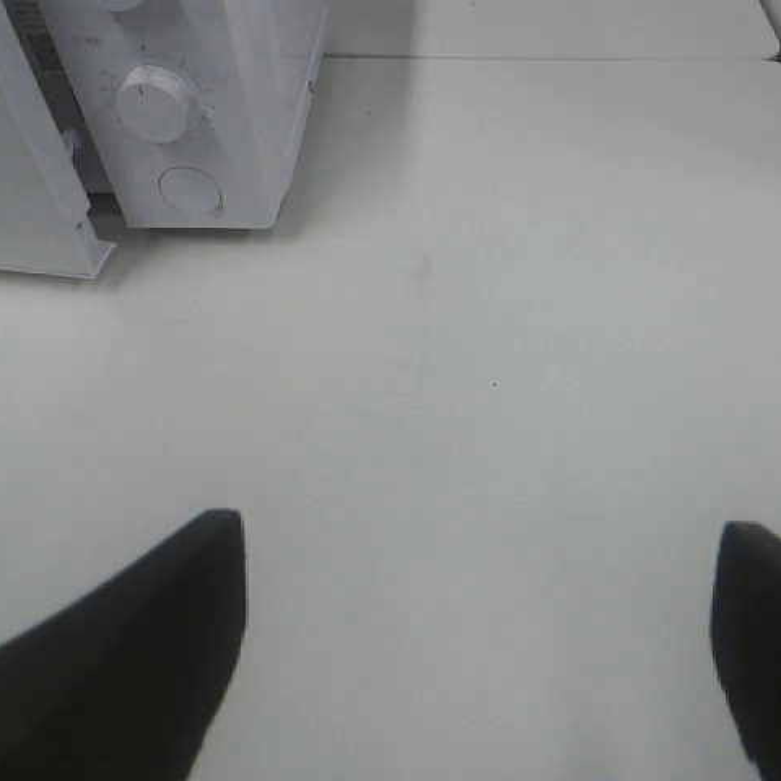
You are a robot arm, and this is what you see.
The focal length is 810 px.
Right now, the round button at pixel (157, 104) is 387 mm from the gripper tips.
